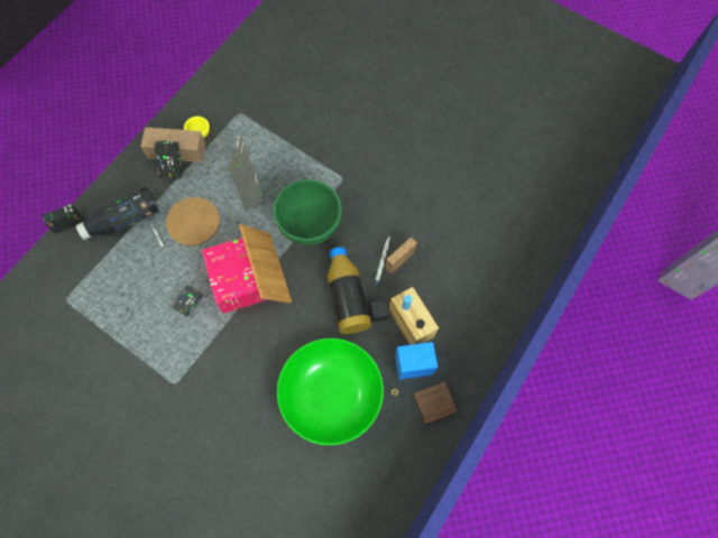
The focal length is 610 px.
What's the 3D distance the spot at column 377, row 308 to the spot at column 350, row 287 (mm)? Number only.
65
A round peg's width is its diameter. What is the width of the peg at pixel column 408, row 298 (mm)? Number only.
14
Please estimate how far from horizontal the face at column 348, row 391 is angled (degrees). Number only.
1
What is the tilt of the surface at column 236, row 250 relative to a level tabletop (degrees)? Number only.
0
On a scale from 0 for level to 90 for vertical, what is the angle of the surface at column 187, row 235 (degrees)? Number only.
0
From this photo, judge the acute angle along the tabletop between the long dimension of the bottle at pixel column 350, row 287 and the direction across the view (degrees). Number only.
77
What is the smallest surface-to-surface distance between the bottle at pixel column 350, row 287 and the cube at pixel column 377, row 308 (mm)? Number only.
6
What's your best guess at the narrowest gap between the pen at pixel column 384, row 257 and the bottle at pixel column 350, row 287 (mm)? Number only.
30
